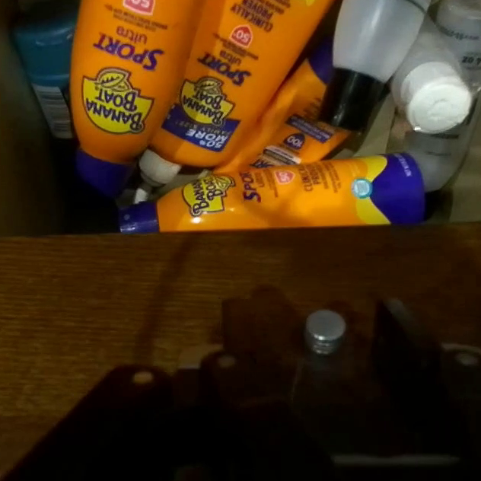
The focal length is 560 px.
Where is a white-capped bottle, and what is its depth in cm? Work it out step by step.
Location: (429, 88)
Opposite edges: (409, 51), (452, 127)
Apparent span = sqrt((452 - 409)^2 + (127 - 51)^2) = 87 px
Physical span ≈ 4.3 cm
Depth = focal length * physical span / apparent span = 560 * 4.3 / 87 = 27.7 cm
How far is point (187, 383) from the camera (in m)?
0.130
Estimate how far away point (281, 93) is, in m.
0.335
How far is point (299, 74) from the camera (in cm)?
32.7
